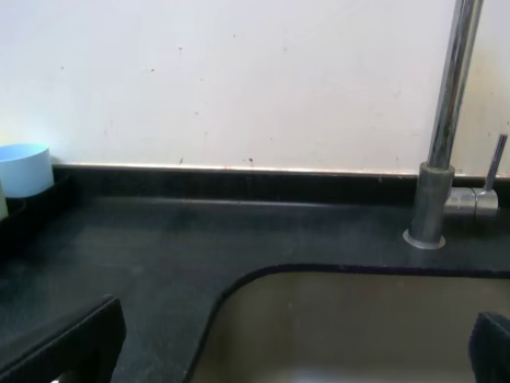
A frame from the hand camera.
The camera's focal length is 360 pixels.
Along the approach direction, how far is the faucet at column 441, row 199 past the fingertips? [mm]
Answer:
272 millimetres.
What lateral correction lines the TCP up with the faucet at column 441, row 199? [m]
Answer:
Right 0.150 metres.
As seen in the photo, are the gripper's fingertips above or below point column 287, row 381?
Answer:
Above.
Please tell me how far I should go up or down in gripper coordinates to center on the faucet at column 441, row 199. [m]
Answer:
Down 0.109 metres.
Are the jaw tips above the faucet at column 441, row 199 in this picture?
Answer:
No.
